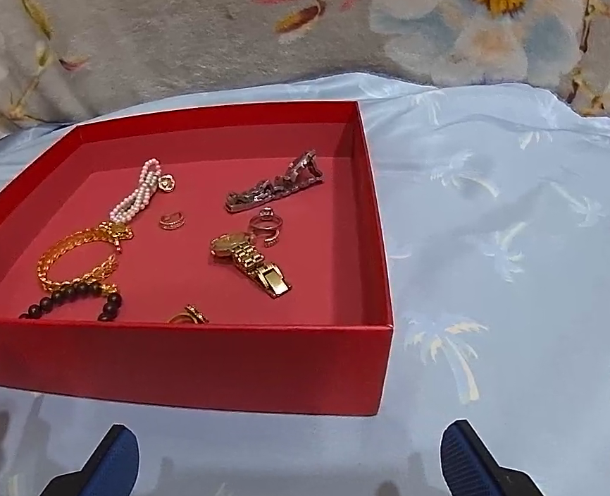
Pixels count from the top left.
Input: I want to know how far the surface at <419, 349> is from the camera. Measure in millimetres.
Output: 188 mm
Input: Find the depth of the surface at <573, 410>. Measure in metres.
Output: 0.152 m
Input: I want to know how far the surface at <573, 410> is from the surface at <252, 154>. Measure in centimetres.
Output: 29.4 cm
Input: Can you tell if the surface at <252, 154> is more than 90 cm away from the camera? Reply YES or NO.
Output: NO
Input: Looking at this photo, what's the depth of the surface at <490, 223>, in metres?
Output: 0.264 m
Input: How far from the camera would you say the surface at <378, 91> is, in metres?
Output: 0.426 m
